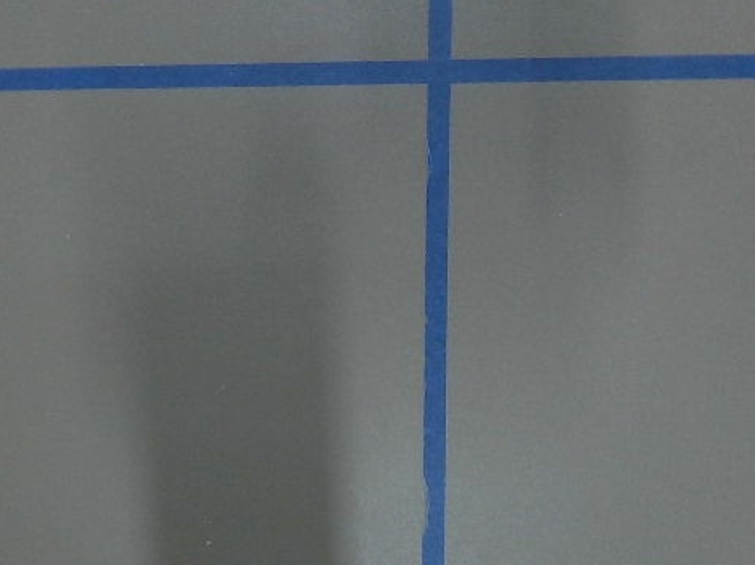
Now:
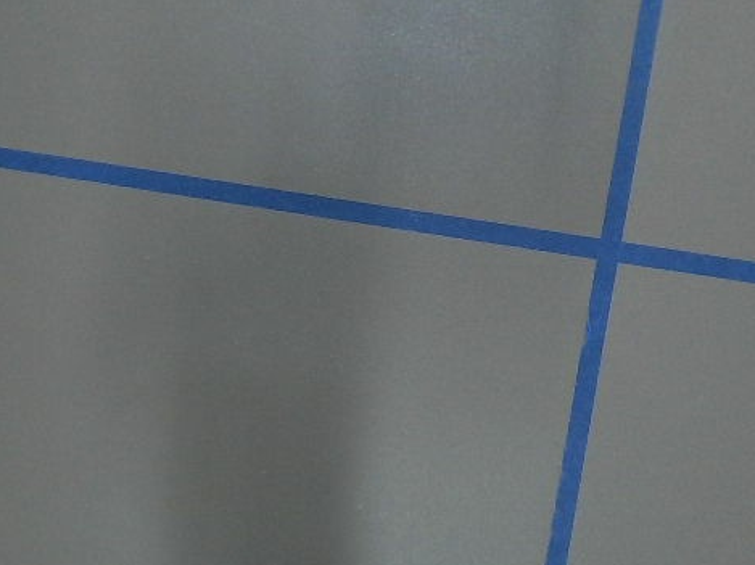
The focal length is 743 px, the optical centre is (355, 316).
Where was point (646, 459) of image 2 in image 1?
[515, 291]
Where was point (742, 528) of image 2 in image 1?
[630, 349]
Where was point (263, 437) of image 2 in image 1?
[115, 331]
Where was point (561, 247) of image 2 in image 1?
[389, 77]
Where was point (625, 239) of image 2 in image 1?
[451, 56]
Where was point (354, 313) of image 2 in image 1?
[186, 186]
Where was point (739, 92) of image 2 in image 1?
out of view
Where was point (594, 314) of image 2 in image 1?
[436, 144]
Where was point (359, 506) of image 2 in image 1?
[225, 388]
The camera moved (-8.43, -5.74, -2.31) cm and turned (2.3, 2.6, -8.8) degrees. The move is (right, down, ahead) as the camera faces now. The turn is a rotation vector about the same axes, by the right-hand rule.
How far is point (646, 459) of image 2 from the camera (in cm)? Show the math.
In image 1: (515, 291)
Lens distortion: small
With the camera's turn undone = (515, 291) rotated by (-2.3, -2.6, 8.8) degrees = (480, 343)
Disparity in x = 480 - 646 = -166 px
Pixels from centre = 480 - 355 = 125 px
Depth = (focal length · move right - pixels from centre · move ahead) / disparity = (743 · (-8.43) - 125 · (-2.31)) / (-166) = (-6263.49 - (-288.75)) / (-166) = -5974.74 / (-166) = 36.0 cm
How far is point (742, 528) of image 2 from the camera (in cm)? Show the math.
In image 1: (630, 349)
Lens distortion: small
With the camera's turn undone = (630, 349) rotated by (-2.3, -2.6, 8.8) degrees = (583, 417)
Disparity in x = 583 - 742 = -159 px
Pixels from centre = 583 - 355 = 228 px
Depth = (focal length · move right - pixels from centre · move ahead) / disparity = (743 · (-8.43) - 228 · (-2.31)) / (-159) = (-6263.49 - (-526.68)) / (-159) = -5736.81 / (-159) = 36.1 cm
